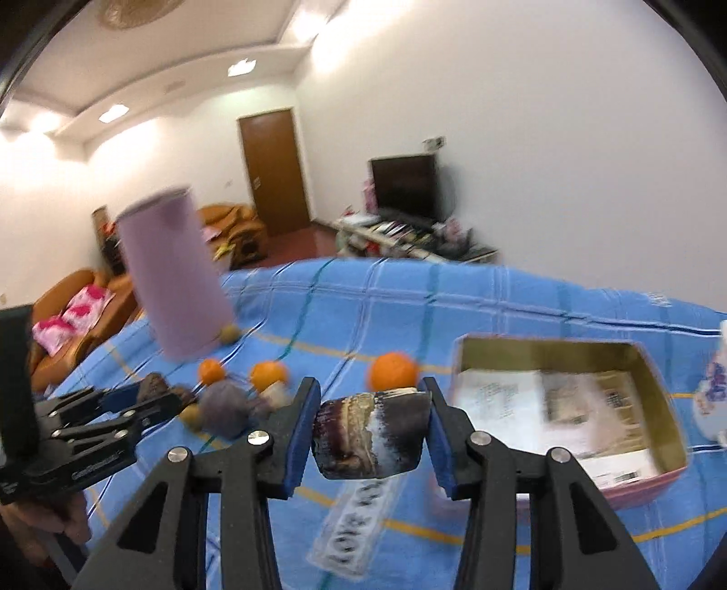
<question>From where the camera sits, does the surface at x=535, y=409 lie nearer than the surface at x=293, y=516?</question>
<answer>no</answer>
<question>Need to know the nearer one: the surface at x=405, y=274 or the surface at x=490, y=313.</question>
<answer>surface at x=490, y=313</answer>
<question>Give the depth of the surface at x=385, y=430 relative to the camera. (Unit: inches) Leave out the unit.</question>
<answer>3.7</answer>
